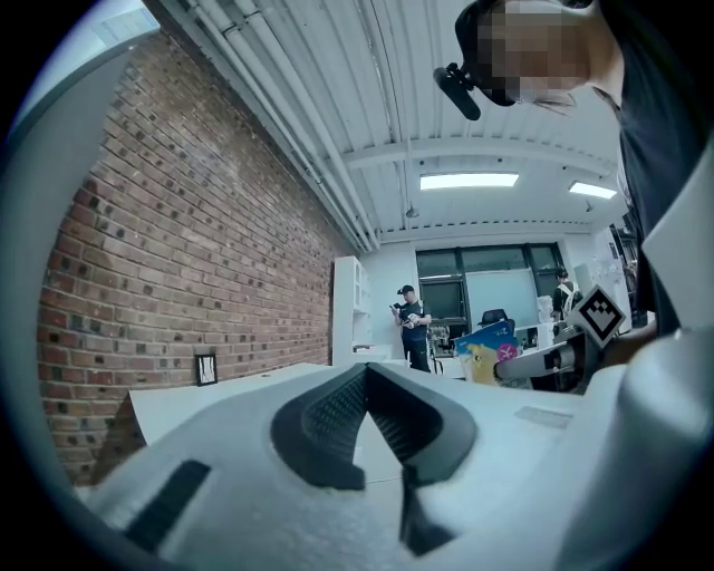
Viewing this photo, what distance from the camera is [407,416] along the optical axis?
64 mm

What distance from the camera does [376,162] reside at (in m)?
1.586

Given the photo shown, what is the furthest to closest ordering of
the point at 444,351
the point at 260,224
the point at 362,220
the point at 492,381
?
1. the point at 444,351
2. the point at 362,220
3. the point at 260,224
4. the point at 492,381

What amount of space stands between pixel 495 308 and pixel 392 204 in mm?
2791

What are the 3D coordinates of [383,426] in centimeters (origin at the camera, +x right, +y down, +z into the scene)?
(1.2, 8.3, 7.8)

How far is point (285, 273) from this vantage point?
1283mm

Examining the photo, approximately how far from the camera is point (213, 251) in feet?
2.328

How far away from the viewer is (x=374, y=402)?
0.093m

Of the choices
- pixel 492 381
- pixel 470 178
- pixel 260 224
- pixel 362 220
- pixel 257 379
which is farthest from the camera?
pixel 362 220

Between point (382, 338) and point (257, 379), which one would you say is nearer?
point (257, 379)

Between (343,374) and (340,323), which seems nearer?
(343,374)

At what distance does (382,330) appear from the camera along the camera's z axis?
9.292ft

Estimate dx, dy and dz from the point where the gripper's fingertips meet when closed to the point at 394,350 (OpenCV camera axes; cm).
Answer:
(54.1, 110.9, 256.6)

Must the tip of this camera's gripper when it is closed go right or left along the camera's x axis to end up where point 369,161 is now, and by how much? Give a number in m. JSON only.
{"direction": "right", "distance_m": 0.079}

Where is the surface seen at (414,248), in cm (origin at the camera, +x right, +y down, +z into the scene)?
(103.5, -65.8, 318.2)

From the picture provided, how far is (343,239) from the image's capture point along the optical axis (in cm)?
263.0

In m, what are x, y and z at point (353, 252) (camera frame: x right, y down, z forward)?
(-0.157, -0.540, 3.080)

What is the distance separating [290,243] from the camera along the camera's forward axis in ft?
4.479

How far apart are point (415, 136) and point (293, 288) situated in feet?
6.508

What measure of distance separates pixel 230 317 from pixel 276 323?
0.379m

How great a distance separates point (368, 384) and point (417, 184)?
2528mm

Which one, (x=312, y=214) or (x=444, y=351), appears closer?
(x=312, y=214)

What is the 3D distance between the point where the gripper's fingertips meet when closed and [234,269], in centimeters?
105.0

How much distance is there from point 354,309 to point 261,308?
3.550ft

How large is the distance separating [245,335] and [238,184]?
94.1cm

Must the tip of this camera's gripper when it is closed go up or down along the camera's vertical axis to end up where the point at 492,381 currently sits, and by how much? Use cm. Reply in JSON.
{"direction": "down", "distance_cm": 8.8}

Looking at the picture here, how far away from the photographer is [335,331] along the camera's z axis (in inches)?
73.38
